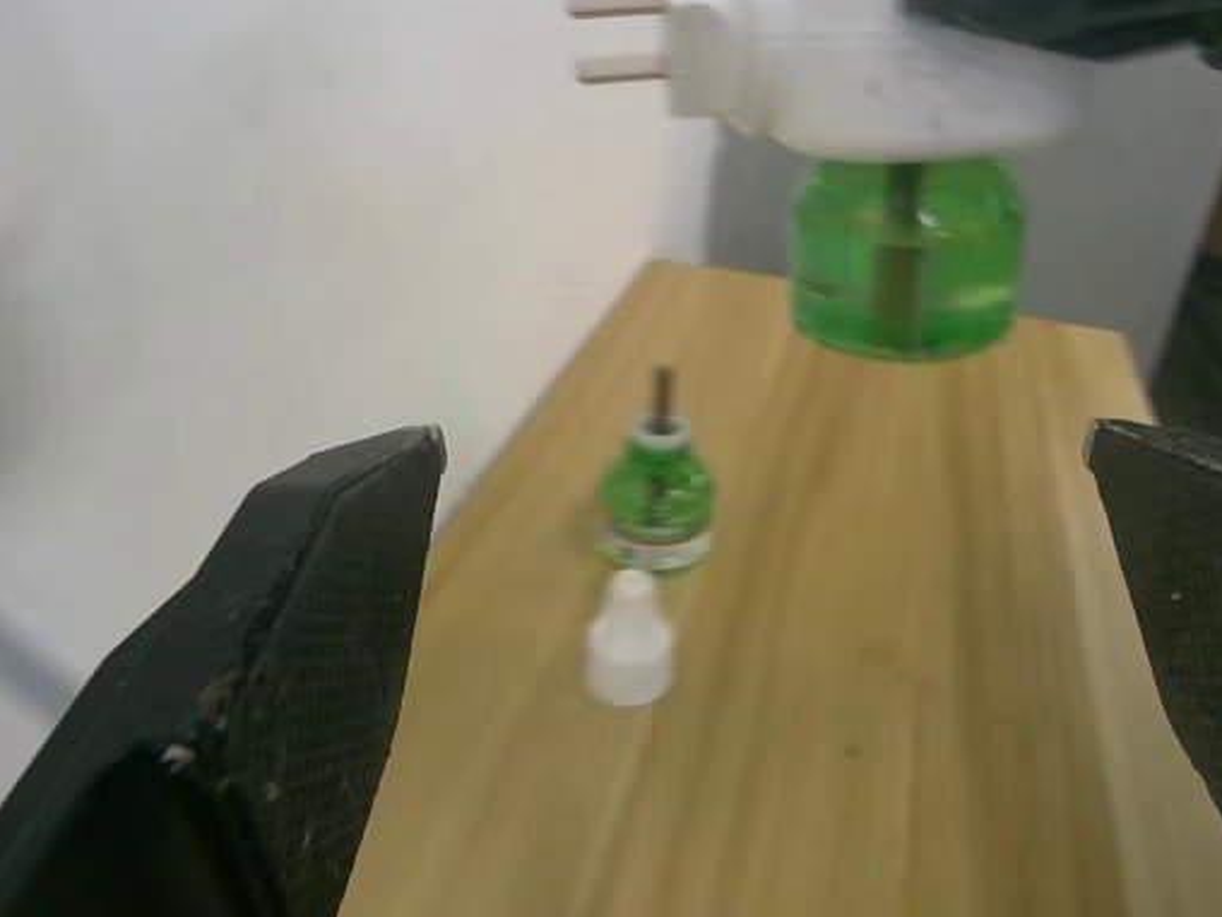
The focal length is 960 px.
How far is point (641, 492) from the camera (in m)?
0.329
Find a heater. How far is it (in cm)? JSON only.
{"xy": [871, 30], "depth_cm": 13.1}
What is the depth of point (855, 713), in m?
0.308
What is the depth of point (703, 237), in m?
0.738
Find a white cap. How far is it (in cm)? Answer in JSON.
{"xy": [629, 639], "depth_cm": 29.3}
